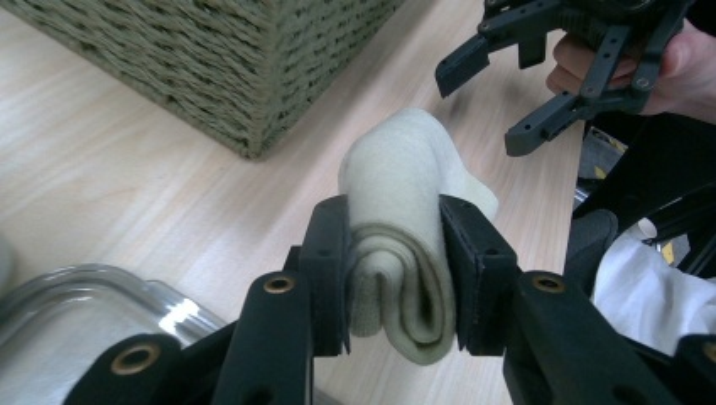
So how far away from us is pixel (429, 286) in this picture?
Pixel (429, 286) sits about 0.083m away.

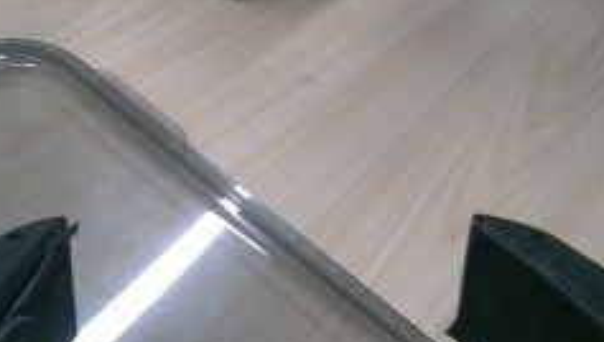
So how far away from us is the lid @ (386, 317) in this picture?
The lid @ (386, 317) sits about 0.166m away.

